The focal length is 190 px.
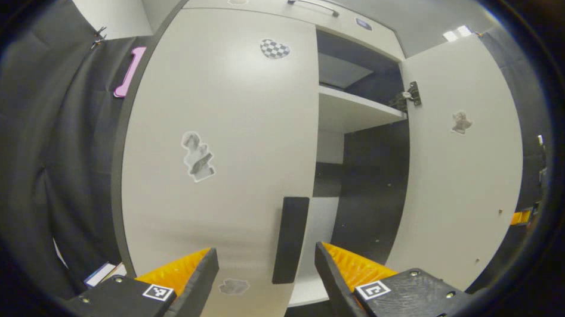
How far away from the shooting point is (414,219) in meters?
0.33

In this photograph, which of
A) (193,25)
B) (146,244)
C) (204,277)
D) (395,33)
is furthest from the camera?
(395,33)

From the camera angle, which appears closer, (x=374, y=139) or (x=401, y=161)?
(x=401, y=161)

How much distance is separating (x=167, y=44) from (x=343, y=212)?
28.13 inches

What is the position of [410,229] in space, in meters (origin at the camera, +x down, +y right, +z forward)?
(0.184, 0.296, 0.336)

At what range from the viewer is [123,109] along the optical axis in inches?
7.42

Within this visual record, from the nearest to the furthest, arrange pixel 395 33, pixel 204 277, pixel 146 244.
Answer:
pixel 204 277 < pixel 146 244 < pixel 395 33

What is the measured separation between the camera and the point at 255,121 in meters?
0.25

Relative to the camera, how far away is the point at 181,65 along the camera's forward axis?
0.711 ft

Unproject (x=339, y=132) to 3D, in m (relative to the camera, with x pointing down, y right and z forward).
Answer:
(-0.105, 0.207, 0.664)

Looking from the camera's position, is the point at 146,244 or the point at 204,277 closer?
the point at 204,277

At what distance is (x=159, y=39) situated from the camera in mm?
203

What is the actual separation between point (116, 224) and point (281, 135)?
289 mm

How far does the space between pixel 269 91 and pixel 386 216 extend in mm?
448

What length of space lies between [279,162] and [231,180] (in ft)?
0.23

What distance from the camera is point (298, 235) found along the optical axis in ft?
0.72

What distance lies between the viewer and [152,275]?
7.7cm

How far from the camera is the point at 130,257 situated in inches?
7.20

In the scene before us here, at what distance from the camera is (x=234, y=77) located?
9.46 inches

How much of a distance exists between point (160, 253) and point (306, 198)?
225 mm

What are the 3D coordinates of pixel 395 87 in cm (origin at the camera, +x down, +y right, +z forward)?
(-21.5, 31.8, 42.4)

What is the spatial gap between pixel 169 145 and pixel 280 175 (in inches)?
6.02

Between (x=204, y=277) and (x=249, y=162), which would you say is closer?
(x=204, y=277)
